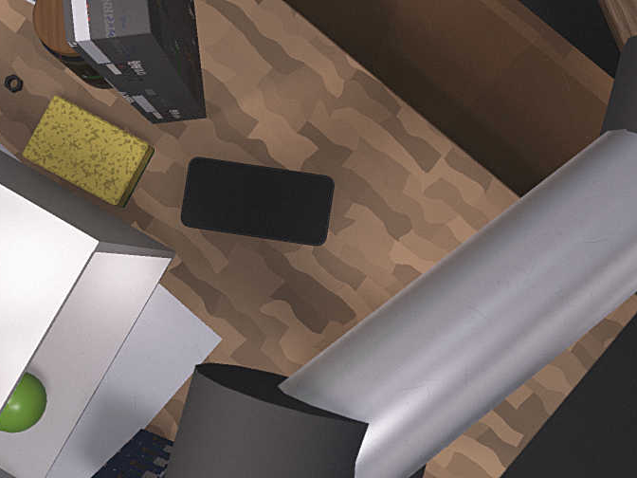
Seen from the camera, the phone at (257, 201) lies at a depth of 0.803 meters.
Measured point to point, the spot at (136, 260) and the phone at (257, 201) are 0.138 meters apart.
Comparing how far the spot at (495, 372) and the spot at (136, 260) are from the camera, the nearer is the spot at (495, 372).
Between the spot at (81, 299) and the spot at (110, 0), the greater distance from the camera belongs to the spot at (81, 299).
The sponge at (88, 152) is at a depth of 0.774 meters.
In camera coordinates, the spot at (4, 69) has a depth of 0.812 meters.
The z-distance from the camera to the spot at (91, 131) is 0.775 meters.
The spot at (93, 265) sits 0.797 meters from the camera.
